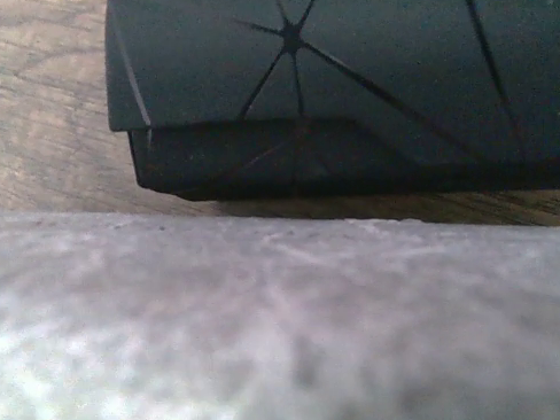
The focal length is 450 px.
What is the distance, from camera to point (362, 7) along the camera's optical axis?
0.063 meters

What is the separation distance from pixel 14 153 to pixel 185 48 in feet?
0.299

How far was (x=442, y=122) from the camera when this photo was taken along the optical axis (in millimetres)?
62

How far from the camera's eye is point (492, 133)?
0.061m

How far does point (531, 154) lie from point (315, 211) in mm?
51

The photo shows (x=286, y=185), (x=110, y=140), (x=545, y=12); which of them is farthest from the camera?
(x=110, y=140)

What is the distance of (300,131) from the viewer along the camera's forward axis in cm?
7.1

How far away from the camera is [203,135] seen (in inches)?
3.05

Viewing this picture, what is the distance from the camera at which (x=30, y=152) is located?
0.441 ft

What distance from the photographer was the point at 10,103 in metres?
0.138

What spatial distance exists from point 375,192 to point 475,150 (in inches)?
1.06

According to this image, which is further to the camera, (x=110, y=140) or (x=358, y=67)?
(x=110, y=140)

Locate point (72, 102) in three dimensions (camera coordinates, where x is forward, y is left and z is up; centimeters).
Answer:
(12.9, 5.9, 3.1)

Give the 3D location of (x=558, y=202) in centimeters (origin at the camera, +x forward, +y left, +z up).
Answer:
(8.5, -5.4, 0.1)

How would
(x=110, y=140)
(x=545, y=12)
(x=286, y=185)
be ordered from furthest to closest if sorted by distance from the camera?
(x=110, y=140), (x=286, y=185), (x=545, y=12)

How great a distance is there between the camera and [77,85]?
12.9 centimetres

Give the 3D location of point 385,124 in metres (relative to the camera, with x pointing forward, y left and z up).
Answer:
(0.065, -0.015, 0.012)

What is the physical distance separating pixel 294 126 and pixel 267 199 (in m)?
0.038

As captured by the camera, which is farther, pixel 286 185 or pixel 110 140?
pixel 110 140

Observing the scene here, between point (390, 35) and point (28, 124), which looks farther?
point (28, 124)

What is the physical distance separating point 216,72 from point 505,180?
1.98 inches

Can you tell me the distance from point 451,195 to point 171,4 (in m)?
0.064

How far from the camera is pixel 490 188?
83mm
